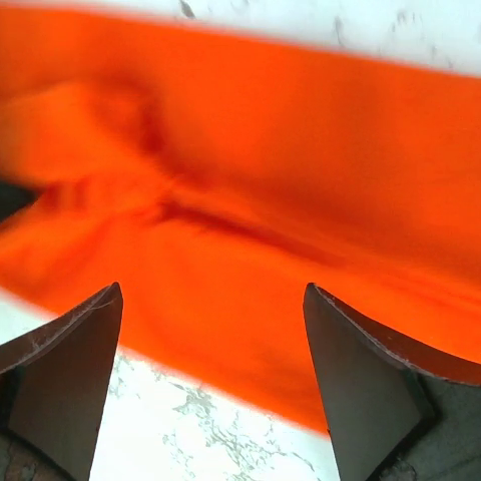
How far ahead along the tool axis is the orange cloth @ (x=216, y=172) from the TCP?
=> 4.3 inches
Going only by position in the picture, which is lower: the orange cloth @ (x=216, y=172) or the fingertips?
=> the fingertips
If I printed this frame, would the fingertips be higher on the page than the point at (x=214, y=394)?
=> yes
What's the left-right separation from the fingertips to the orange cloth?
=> right 0.1 inches
